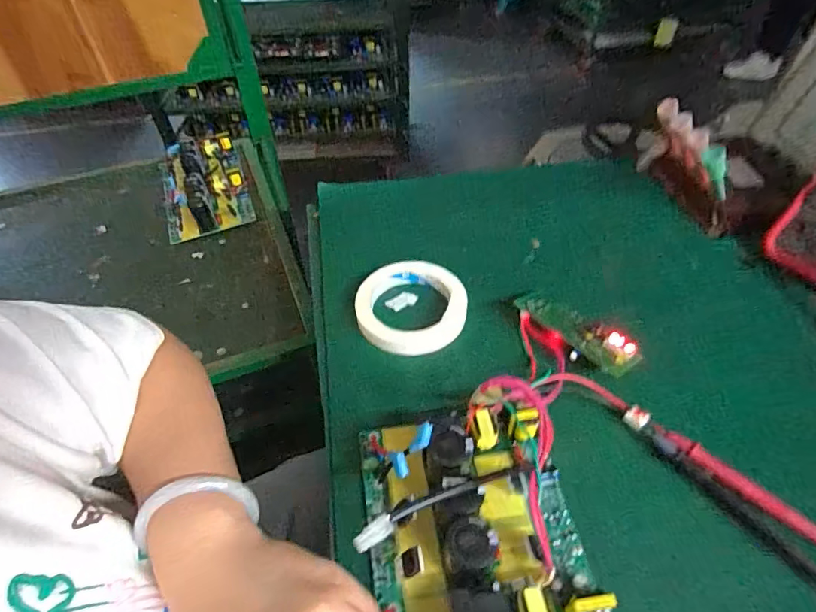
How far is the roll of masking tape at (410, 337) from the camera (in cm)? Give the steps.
Endpoints: (354, 309), (467, 309)
True size ≈ 10.8 cm
Size in the image = 467 - 354 = 113 px
Focal length ≈ 470 px
Distance = focal length · true size / size in the image = 470 · 10.8 / 113 = 44.9 cm
